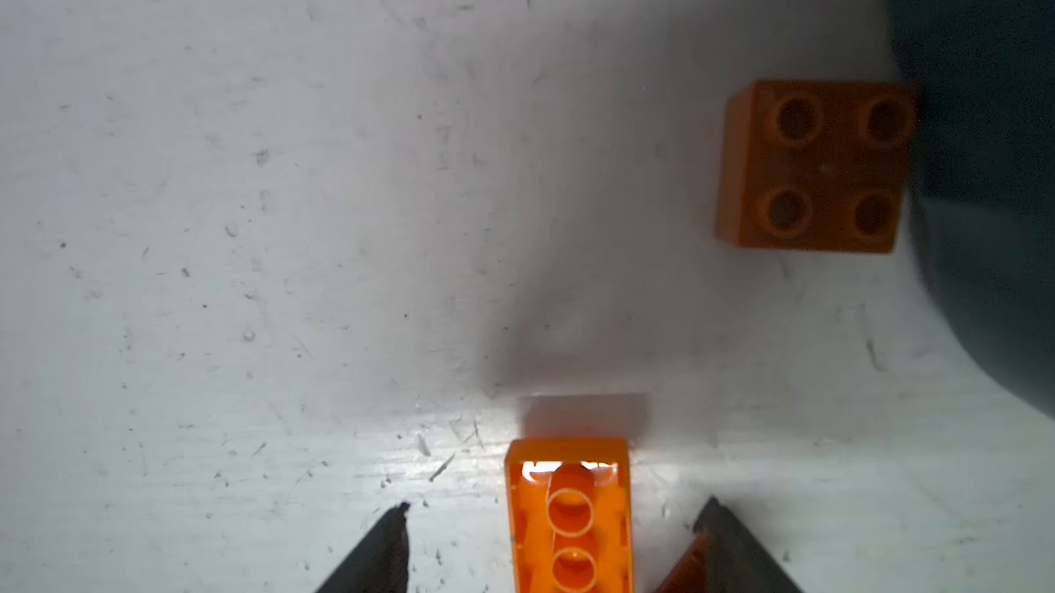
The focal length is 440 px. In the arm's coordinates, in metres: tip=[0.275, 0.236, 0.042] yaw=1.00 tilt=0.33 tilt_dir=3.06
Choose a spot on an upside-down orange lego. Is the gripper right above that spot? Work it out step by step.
Upside-down orange lego: pixel (572, 563)
Spot straight below the gripper: (566, 474)
Gap right in the picture ≈ 0.001 m
Gap up in the picture ≈ -0.026 m
Picture right, in the arm's axes = (cos(yaw), sin(yaw)) = (cos(1.00), sin(1.00)) = (0.540, 0.841)
Picture up, in the arm's axes = (-sin(yaw), cos(yaw)) = (-0.841, 0.540)
Move = gap right · picture right + gap up · picture up = 0.001 · (0.540, 0.841) + (-0.026) · (-0.841, 0.540) = (0.022, -0.013) m
Target = tip + move = (0.275, 0.236) + (0.022, -0.013) = (0.297, 0.223) m
Length of the move = √(0.022² + (-0.013)²) = 0.026 m
Lined up (within 0.02 m)? 0.026 ≥ 0.02, so no
